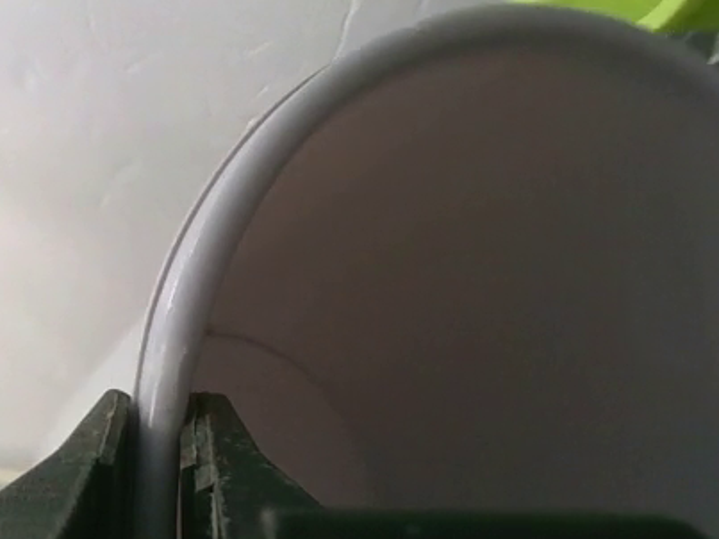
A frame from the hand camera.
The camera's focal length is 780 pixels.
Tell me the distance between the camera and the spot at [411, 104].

6.8 inches

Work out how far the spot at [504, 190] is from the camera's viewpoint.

7.6 inches

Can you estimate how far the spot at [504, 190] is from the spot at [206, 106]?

19.0 inches

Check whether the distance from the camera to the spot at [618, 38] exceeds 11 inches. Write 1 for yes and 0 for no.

0

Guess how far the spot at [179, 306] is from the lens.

5.1 inches

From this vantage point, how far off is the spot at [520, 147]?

7.4 inches

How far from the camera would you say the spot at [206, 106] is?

24.9 inches

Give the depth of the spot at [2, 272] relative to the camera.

27.7 inches

